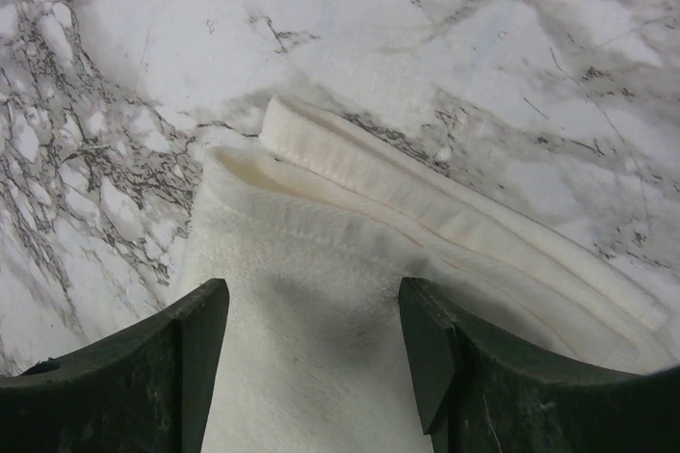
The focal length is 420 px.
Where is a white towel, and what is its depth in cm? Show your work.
Position in the image: (326, 219)
Opposite edges: (179, 279), (631, 281)
Size in the image = sqrt((631 - 179)^2 + (281 - 279)^2) = 452 px
True size: about 17.0 cm
Distance from the camera = focal length * true size / size in the image = 420 * 17.0 / 452 = 15.8 cm
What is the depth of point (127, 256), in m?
0.226
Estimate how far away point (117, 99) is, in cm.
21.2
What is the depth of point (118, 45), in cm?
20.6
